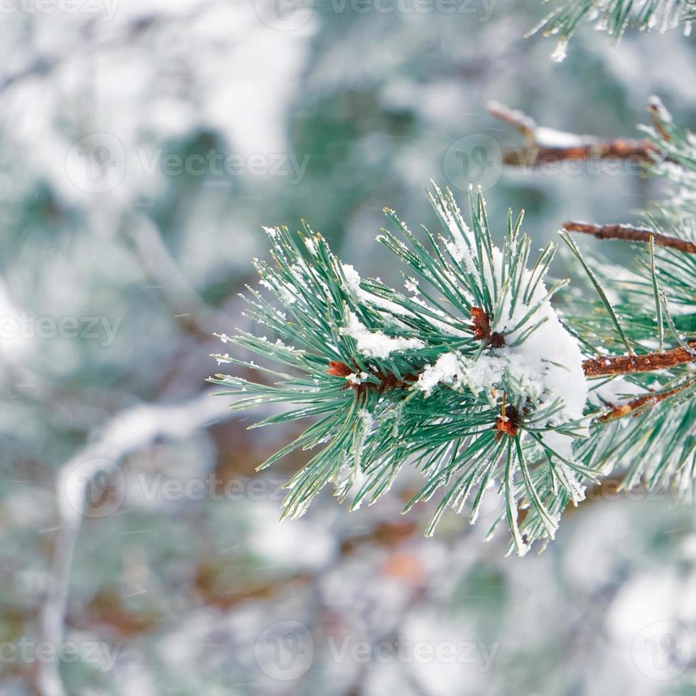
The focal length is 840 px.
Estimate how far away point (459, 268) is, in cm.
34.4
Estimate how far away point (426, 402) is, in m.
0.348
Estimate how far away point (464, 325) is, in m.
0.344
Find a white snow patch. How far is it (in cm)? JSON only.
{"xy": [377, 340], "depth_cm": 32.4}
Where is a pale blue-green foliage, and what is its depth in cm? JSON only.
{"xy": [390, 381], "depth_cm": 34.2}
